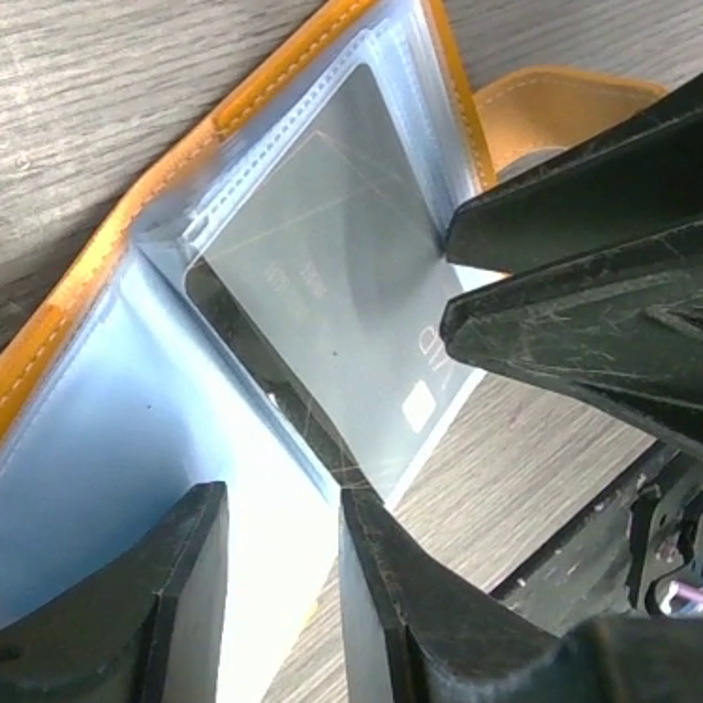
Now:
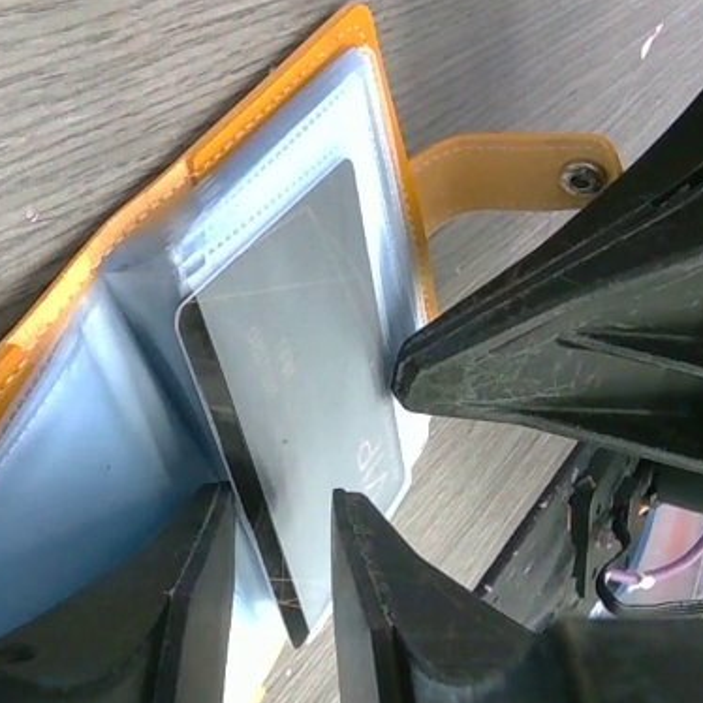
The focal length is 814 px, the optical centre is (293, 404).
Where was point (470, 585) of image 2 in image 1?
[496, 579]
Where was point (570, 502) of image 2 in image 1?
[632, 509]
